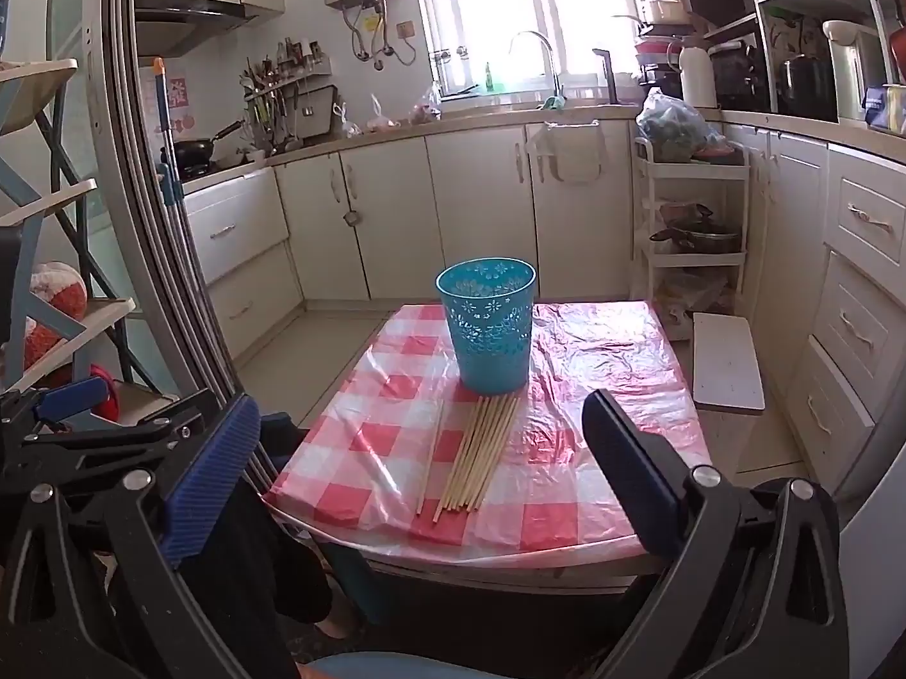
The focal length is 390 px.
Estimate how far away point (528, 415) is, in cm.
47.1
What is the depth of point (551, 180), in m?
1.297
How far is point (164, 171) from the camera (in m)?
0.616
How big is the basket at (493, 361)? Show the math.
Actual span ~ 19.3 cm
Edge pixels: (480, 259), (514, 389)
Apparent span = sqrt((514 - 480)**2 + (389 - 259)**2) = 134 px
